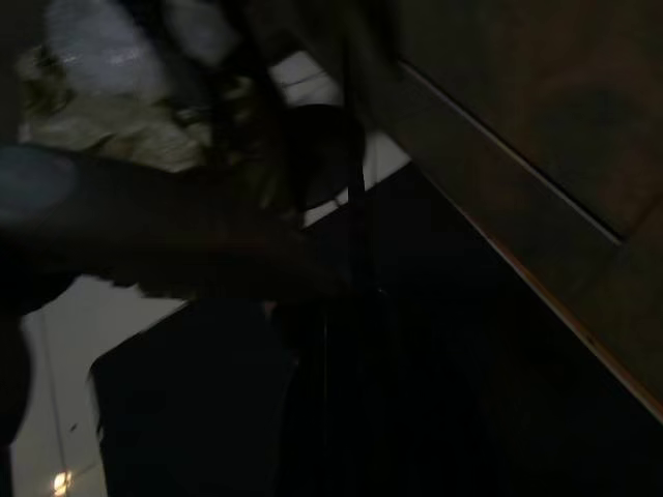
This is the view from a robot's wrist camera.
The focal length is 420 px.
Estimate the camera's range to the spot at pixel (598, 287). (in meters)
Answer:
0.504
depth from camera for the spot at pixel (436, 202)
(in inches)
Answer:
34.3
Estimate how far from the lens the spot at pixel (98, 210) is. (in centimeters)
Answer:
25.1
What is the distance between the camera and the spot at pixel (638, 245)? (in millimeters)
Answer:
404
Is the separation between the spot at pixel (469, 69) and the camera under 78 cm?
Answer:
Yes.
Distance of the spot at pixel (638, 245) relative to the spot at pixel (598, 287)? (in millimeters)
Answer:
115
